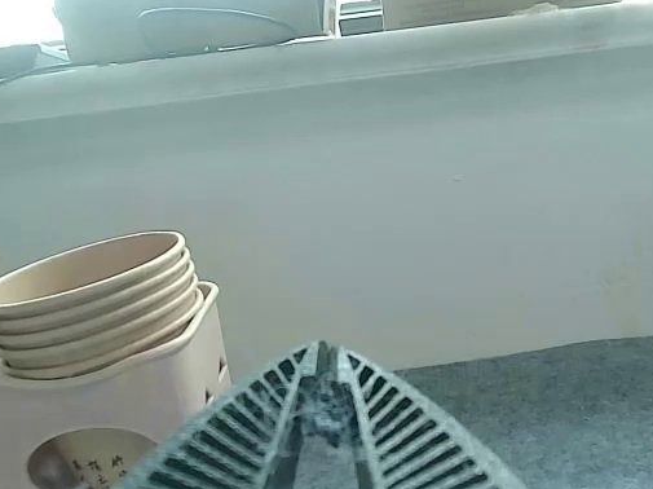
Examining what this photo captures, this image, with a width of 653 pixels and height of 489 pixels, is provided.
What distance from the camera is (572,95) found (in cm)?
42.9

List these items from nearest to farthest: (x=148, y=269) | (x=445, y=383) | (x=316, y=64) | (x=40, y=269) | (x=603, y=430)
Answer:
(x=148, y=269), (x=40, y=269), (x=603, y=430), (x=316, y=64), (x=445, y=383)

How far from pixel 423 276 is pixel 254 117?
18.3 centimetres

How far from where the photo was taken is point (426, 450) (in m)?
0.094

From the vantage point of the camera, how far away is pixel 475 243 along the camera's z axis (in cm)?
46.5

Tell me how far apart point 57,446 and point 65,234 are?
29.8 centimetres

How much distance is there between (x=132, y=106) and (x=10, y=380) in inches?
11.00

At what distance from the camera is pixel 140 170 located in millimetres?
459

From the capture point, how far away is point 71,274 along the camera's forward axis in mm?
255

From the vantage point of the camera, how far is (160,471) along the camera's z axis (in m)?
0.091

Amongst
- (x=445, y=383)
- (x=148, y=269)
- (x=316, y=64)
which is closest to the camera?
(x=148, y=269)

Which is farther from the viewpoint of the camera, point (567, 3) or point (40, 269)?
point (567, 3)

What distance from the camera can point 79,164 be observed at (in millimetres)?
459

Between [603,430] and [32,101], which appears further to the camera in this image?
[32,101]

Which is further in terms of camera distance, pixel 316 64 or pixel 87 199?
pixel 87 199

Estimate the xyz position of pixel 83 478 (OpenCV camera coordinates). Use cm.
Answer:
(-8.8, 8.5, 21.8)

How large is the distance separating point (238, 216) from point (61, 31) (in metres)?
0.177

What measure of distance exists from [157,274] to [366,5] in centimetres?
69.9

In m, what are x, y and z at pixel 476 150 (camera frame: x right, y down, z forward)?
(0.116, -0.073, 0.444)

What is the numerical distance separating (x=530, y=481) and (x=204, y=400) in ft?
0.708

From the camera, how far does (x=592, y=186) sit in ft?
1.472

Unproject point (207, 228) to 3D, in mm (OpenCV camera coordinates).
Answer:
(-94, -13, 470)

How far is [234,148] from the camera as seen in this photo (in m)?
0.451
